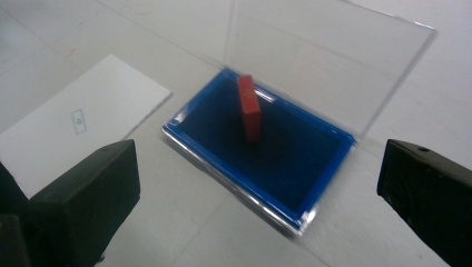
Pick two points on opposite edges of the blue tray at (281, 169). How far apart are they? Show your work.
Physical size ≈ 13.1 cm
Opposite edges: (183, 106), (325, 185)
Size in the image = sqrt((325 - 183)^2 + (185 - 106)^2) = 162 px
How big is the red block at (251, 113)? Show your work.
Physical size ≈ 4.9 cm
Opposite edges: (246, 76), (255, 141)
Size in the image = sqrt((255 - 246)^2 + (141 - 76)^2) = 66 px
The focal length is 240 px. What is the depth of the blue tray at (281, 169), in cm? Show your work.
Depth = focal length * physical size / size in the image = 240 * 13.1 / 162 = 19.4 cm
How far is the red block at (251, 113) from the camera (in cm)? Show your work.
Depth = focal length * physical size / size in the image = 240 * 4.9 / 66 = 17.8 cm
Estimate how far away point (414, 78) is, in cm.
22.7
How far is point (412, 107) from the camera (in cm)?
21.1
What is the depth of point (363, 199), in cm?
17.6
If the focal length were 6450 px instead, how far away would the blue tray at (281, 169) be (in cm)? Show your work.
Depth = focal length * physical size / size in the image = 6450 * 13.1 / 162 = 521.6 cm
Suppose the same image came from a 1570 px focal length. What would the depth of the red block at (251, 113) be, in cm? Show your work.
Depth = focal length * physical size / size in the image = 1570 * 4.9 / 66 = 116.6 cm
